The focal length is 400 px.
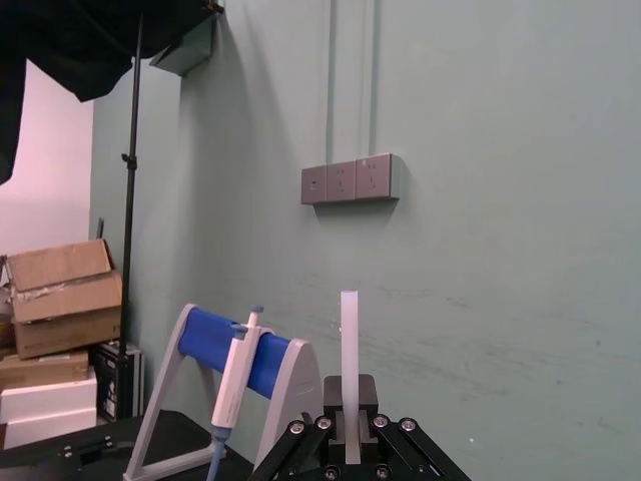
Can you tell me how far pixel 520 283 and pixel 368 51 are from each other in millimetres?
588

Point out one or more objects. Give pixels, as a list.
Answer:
- rod (349, 336)

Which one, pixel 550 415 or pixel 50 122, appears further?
pixel 50 122

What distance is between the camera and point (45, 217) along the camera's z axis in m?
2.26

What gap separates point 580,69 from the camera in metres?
0.58

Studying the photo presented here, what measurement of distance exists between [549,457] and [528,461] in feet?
0.11

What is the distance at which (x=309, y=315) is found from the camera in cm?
97.4

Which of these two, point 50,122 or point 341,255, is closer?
point 341,255

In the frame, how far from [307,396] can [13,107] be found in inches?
47.88

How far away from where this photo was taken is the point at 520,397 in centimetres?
62.3

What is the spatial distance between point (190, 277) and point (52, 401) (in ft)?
2.41

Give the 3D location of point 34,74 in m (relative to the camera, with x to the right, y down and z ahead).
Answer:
(-1.632, -0.970, 2.200)

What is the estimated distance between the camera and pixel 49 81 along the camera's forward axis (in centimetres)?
224.7

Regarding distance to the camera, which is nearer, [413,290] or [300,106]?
[413,290]

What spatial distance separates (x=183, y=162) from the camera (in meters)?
1.50

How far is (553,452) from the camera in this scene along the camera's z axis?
0.59 meters

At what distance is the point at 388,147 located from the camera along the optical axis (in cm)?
82.4

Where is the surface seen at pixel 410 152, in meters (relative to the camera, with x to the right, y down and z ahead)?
(0.171, -0.188, 0.786)
